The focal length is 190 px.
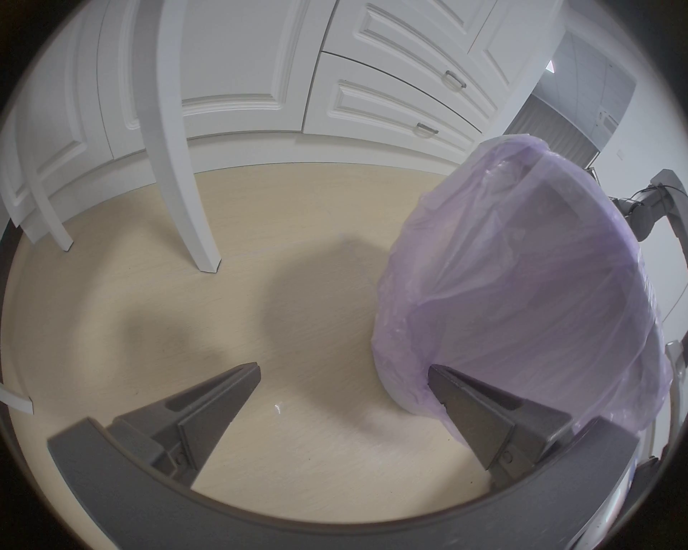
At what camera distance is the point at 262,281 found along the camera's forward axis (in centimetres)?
23.5

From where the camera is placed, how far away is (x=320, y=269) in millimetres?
273

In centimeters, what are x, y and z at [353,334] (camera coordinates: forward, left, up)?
(23.3, -1.4, -7.7)

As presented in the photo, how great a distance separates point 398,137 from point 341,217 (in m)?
0.361

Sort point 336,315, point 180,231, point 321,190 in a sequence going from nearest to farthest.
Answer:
point 180,231, point 336,315, point 321,190

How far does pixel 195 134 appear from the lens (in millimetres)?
236

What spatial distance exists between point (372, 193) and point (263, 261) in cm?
32.4

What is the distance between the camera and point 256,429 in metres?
0.143

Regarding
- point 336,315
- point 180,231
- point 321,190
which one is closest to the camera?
point 180,231

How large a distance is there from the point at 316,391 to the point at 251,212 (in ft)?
0.965

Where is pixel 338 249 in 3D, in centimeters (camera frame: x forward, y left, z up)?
(30.4, 0.8, 4.3)

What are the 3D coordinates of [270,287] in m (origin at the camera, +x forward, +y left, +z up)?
(0.234, 0.096, -0.016)

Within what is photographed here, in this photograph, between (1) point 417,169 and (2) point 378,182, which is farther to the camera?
(1) point 417,169

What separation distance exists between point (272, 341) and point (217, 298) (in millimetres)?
90

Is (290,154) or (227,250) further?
(290,154)

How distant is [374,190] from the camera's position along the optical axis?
450 mm

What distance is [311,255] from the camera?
282 millimetres

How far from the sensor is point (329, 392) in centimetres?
18.6

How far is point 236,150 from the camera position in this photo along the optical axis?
319 millimetres

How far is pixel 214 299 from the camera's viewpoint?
7.97 inches

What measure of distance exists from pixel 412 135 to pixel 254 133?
456 mm

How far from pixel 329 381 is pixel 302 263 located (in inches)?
6.44

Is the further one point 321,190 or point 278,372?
point 321,190
